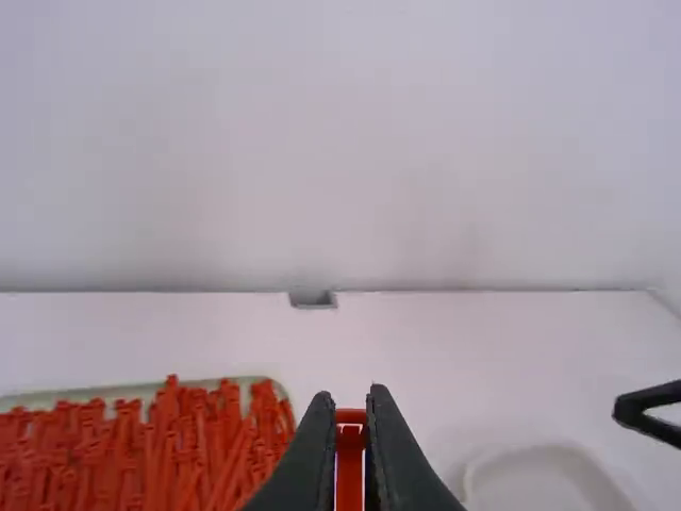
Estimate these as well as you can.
shallower of the point at (351,383) and the point at (103,39): The point at (103,39).
distance camera to the point at (437,361): 54.3 centimeters.
camera depth of the point at (372,441): 7.1 centimeters.
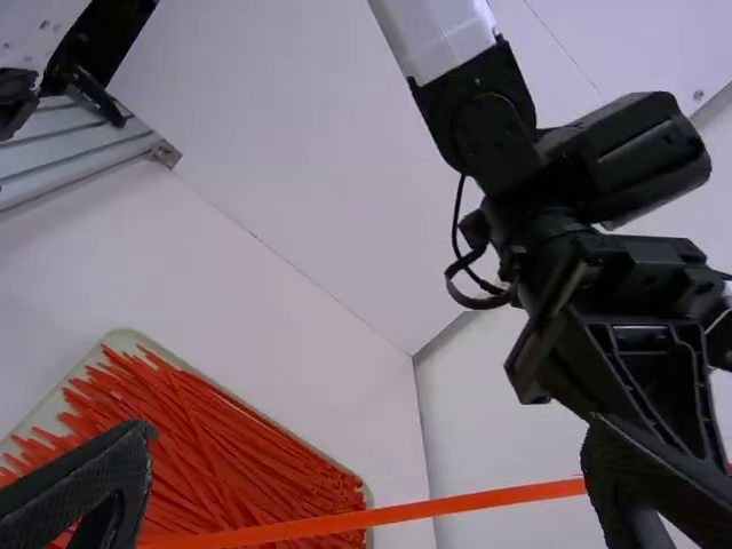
shallower of the point at (241,439) and the point at (561,148): The point at (561,148).
distance camera to the point at (511,225): 27.2 centimeters.
camera depth of the point at (160,222): 67.4 centimeters.
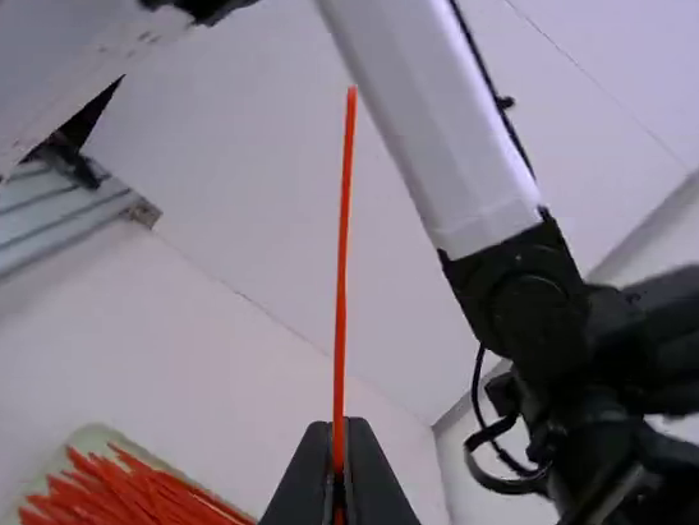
shallower of the point at (606,506) and the point at (219,497): The point at (606,506).
distance camera to the point at (506,183): 23.1 centimeters.
camera depth of the point at (597,134): 75.6 centimeters.
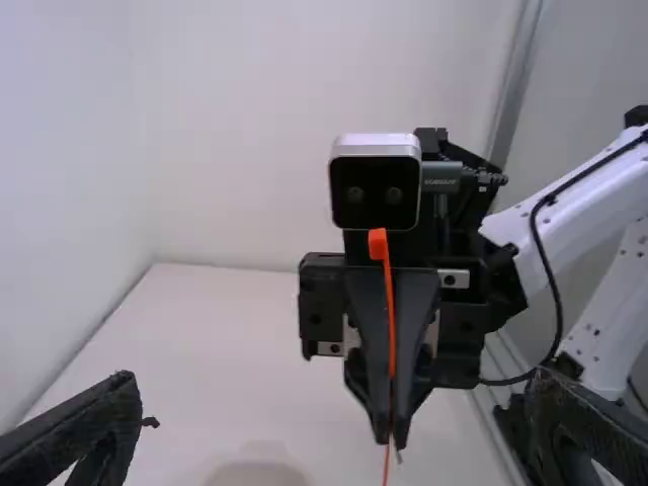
shallower of the point at (214,19) and the point at (395,288): The point at (395,288).
distance camera to the point at (230,431): 56.1 centimeters.
camera depth of the point at (376,452): 55.4 centimeters.
